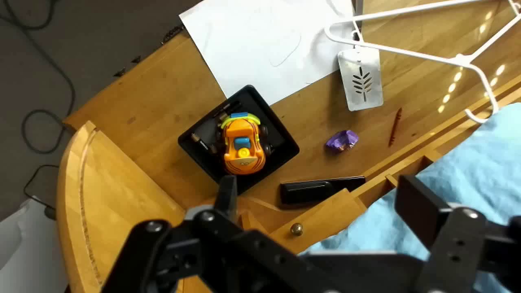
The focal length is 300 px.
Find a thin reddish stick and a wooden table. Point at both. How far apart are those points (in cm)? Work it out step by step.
Thin reddish stick: at (394, 126), depth: about 65.6 cm
Wooden table: at (158, 98), depth: about 55.1 cm
Offset across the image: about 48.3 cm
Depth offset = 65.6 - 55.1 = 10.5 cm
Total distance = sqrt(offset across the image^2 + depth offset^2) = sqrt(48.3^2 + 10.5^2) = 49.4 cm
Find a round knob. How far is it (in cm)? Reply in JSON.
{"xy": [296, 229], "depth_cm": 48.2}
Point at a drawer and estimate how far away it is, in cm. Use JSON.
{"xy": [325, 219], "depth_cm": 49.1}
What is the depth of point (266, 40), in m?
0.537
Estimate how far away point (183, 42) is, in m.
0.517
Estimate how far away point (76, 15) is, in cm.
112.7
